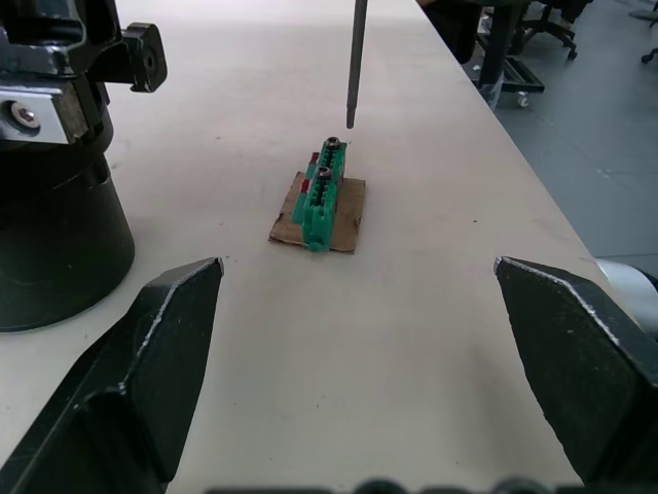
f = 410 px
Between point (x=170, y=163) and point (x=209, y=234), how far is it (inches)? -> about 2.0 in
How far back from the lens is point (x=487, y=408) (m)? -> about 0.090 m
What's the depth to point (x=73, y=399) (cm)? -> about 5.8 cm
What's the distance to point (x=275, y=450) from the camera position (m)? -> about 0.082 m
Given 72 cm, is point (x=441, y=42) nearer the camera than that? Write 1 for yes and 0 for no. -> 1
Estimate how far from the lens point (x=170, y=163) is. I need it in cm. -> about 16.3 cm
